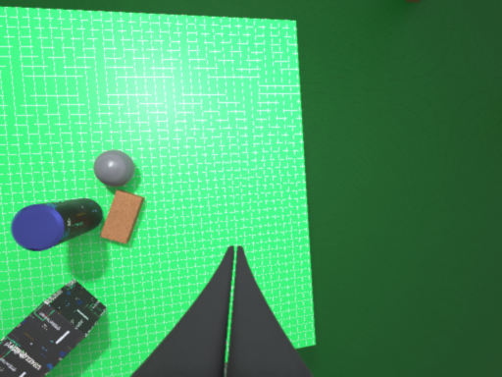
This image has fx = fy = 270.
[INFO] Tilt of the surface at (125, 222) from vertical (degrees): 89
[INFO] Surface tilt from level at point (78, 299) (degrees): 90
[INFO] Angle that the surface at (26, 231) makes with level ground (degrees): 0
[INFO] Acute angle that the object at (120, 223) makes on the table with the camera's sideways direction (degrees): 71
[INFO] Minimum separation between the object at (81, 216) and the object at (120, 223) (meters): 0.01
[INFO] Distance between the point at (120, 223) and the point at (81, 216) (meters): 0.07
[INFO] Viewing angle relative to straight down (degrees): 11
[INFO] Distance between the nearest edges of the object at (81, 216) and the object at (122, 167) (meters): 0.03
